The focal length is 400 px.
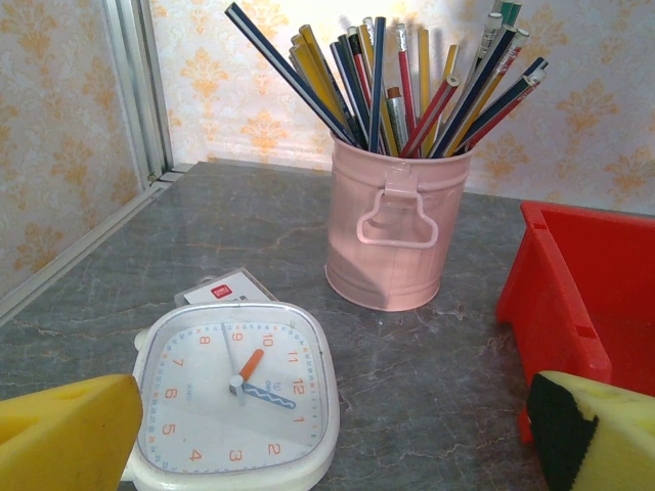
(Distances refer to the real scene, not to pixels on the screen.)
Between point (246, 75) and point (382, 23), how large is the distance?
258 mm

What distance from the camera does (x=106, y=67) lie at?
0.422 metres

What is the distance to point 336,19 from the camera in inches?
16.38

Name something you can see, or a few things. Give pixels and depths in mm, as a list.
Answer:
- white clock (236, 400): 181 mm

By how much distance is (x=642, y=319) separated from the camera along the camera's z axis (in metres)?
0.281

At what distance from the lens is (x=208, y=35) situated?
1.465 ft

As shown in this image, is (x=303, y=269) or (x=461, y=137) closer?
(x=461, y=137)

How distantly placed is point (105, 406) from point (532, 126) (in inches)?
18.84

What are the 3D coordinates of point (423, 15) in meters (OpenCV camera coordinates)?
(0.101, -0.232, 0.401)

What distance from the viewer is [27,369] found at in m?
0.232

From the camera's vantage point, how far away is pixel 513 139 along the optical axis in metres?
0.450

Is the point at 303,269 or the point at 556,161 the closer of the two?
the point at 303,269

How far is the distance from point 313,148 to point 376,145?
0.239 metres

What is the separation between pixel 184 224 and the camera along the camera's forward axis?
14.83 inches

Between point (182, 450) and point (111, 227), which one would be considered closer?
point (182, 450)

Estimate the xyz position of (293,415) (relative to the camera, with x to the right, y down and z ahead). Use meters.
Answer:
(-0.013, 0.075, 0.177)

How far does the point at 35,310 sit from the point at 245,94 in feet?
1.049

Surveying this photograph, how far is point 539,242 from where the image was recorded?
8.86 inches
